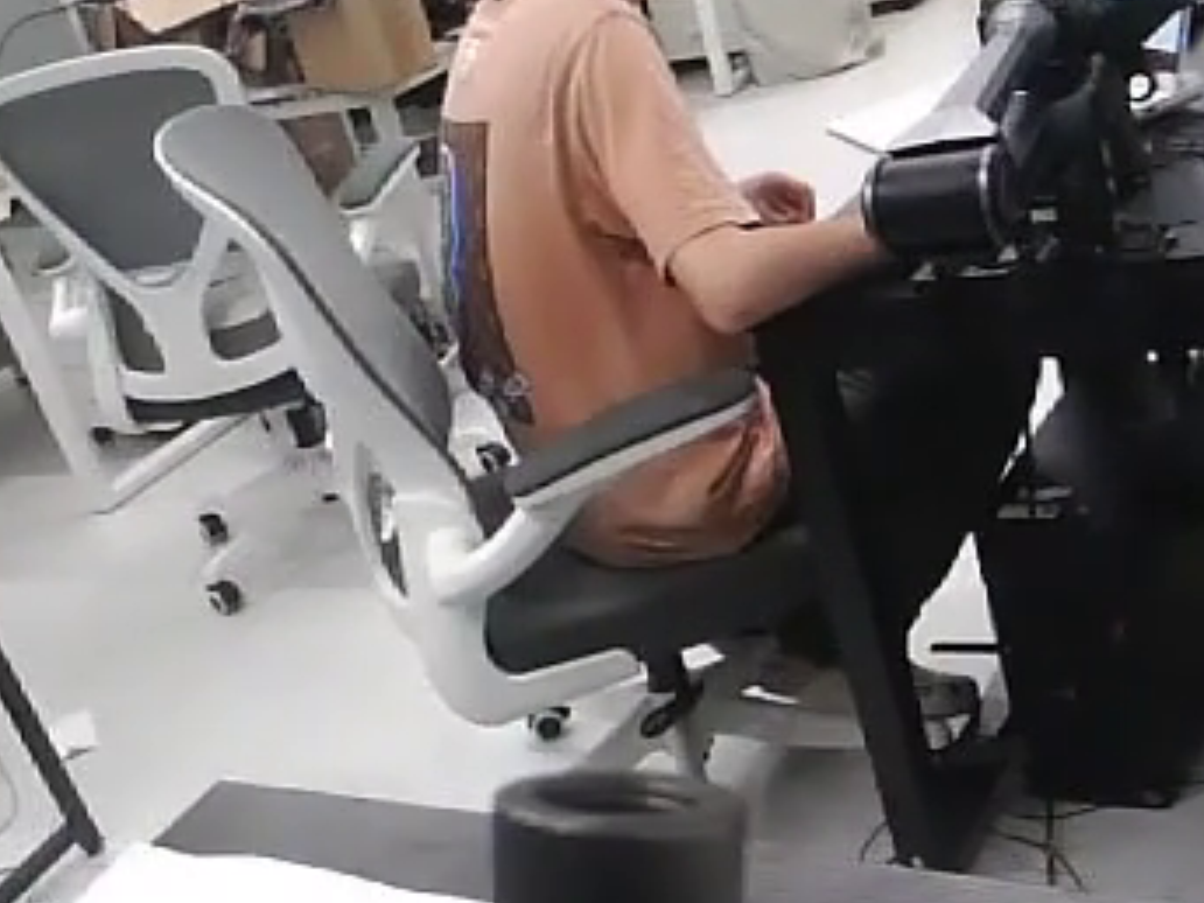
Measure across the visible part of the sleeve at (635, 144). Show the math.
Physical size ~ 11.2 cm
Opposite edges: (587, 173), (690, 113)
Size in pixels = sqrt((690 - 587)**2 + (173 - 113)**2) = 119 px
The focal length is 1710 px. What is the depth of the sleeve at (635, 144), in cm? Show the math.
Depth = focal length * physical size / size in pixels = 1710 * 11.2 / 119 = 160.9 cm
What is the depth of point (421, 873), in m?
0.94
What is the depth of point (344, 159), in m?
3.63
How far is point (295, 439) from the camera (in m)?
3.58
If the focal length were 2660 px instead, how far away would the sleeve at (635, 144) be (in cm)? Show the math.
Depth = focal length * physical size / size in pixels = 2660 * 11.2 / 119 = 250.4 cm
